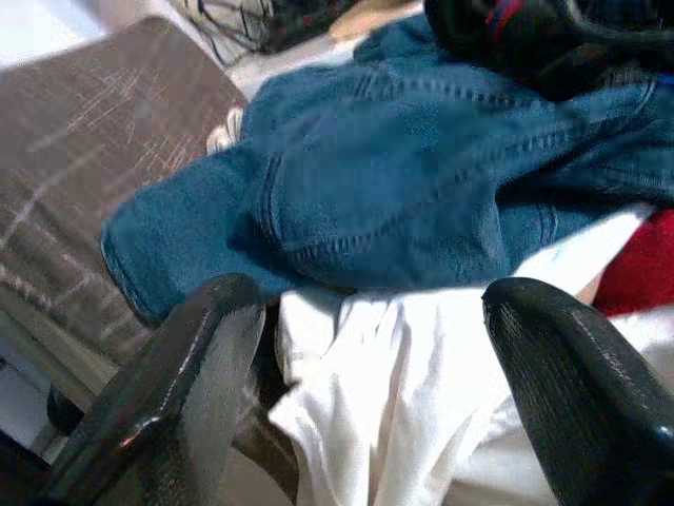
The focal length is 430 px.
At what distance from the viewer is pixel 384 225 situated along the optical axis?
0.681ft

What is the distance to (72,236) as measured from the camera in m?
0.240

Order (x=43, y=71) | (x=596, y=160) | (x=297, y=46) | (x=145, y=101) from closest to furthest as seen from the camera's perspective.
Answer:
(x=596, y=160), (x=43, y=71), (x=145, y=101), (x=297, y=46)

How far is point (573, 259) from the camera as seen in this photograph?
196mm

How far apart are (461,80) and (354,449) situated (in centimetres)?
21.4

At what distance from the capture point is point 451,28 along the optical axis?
0.315 meters

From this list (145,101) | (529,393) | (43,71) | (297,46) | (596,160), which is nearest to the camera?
(529,393)

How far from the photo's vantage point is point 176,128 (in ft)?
1.256

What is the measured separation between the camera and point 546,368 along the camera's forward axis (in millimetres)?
76

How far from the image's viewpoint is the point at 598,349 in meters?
0.066

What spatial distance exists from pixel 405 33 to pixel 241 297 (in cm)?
35.4

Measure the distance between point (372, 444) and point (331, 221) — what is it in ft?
0.360

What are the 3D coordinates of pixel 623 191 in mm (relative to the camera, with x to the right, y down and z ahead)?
(126, -28, 187)

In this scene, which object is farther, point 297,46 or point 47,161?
point 297,46

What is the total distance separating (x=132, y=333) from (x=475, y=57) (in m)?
0.292

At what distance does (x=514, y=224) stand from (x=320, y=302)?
0.106 metres

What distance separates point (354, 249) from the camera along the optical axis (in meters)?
0.211

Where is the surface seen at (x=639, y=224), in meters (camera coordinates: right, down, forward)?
(0.137, -0.014, 0.193)

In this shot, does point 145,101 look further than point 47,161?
Yes

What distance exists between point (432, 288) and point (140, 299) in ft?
0.536

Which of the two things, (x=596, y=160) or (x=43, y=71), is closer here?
(x=596, y=160)

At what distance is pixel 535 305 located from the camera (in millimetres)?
81

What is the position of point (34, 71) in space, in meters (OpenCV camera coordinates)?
(-0.211, -0.127, 0.295)
